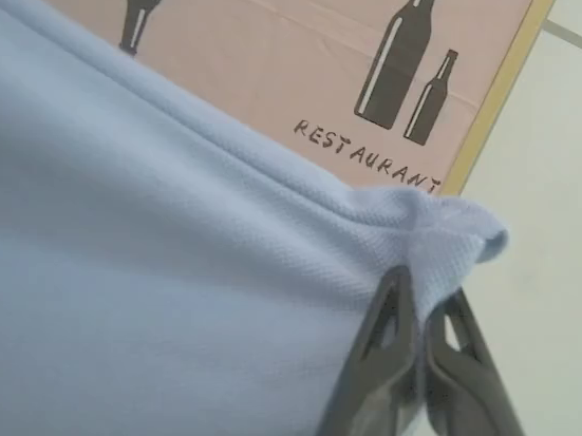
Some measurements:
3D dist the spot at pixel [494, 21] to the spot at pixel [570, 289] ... 0.437 m
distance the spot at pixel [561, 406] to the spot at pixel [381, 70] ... 0.631 m
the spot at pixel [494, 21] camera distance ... 0.529 m
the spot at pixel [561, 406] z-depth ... 0.789 m
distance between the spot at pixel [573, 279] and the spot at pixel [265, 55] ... 0.546 m
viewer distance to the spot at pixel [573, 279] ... 0.730 m
